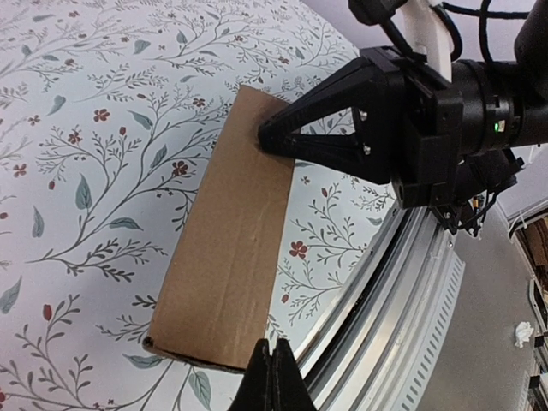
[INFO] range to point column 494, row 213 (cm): 53.9
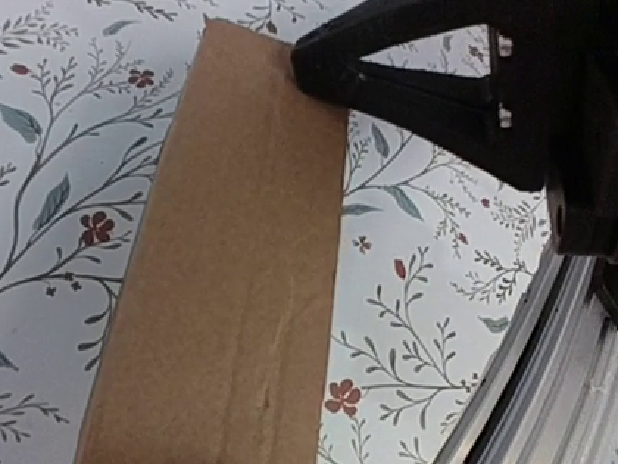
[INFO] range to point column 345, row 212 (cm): 26.4
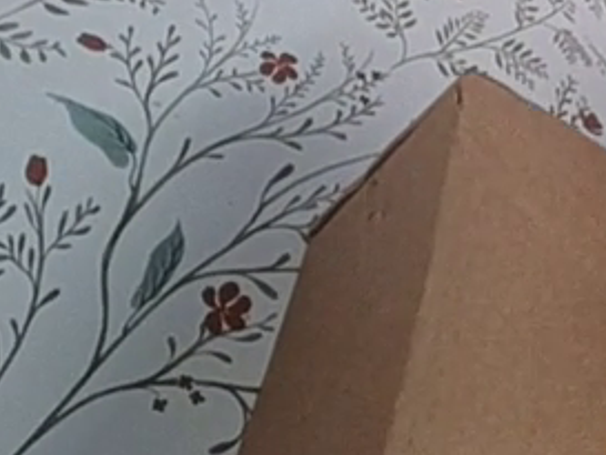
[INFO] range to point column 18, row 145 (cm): 20.6
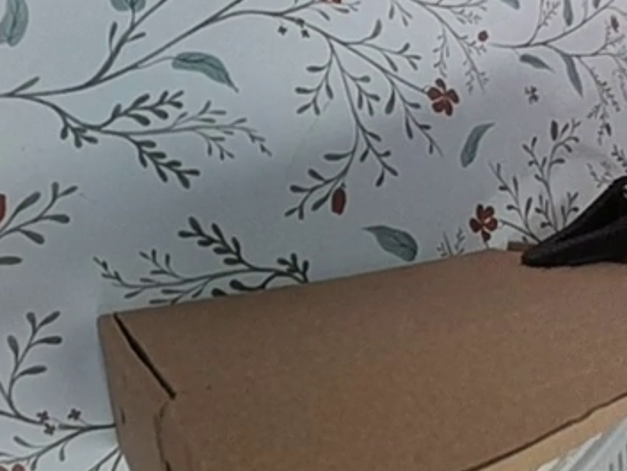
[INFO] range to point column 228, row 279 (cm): 22.2
